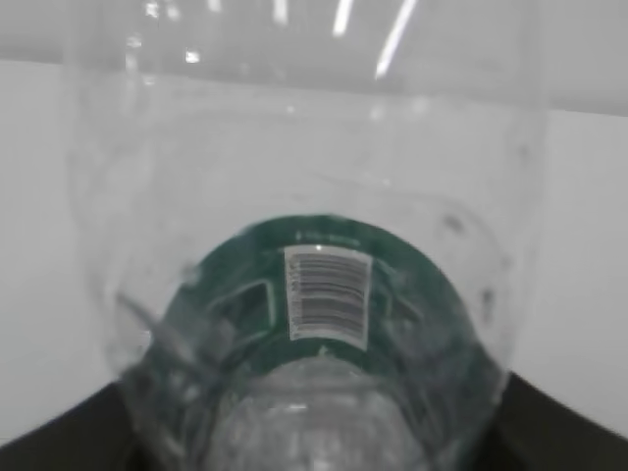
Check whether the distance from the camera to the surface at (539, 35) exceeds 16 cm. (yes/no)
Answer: yes
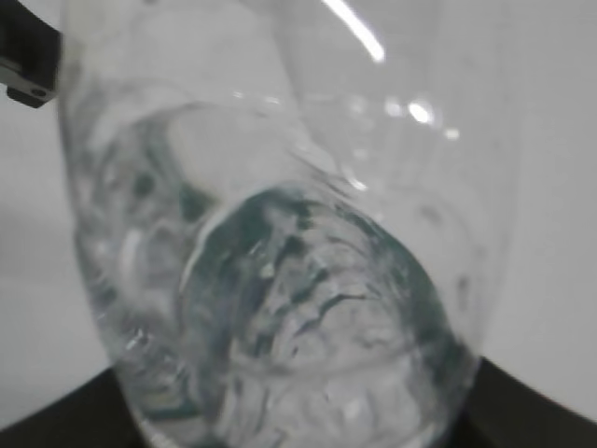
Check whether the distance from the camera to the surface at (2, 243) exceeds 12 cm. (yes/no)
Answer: yes
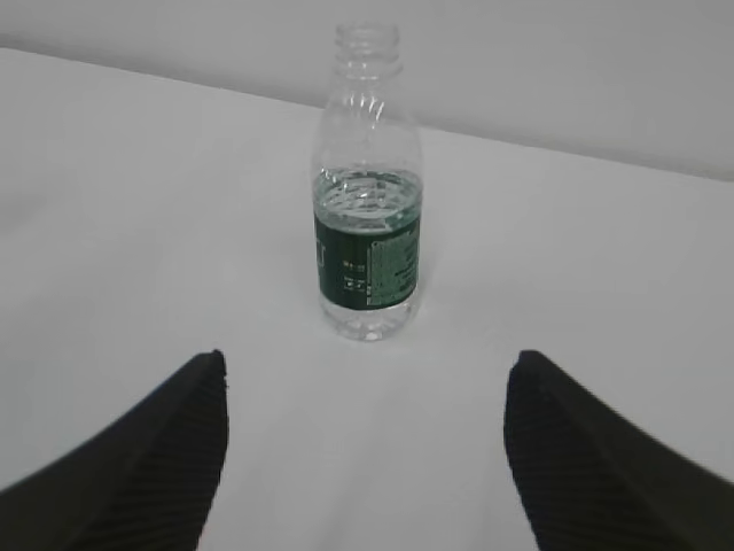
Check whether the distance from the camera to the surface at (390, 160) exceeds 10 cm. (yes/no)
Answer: yes
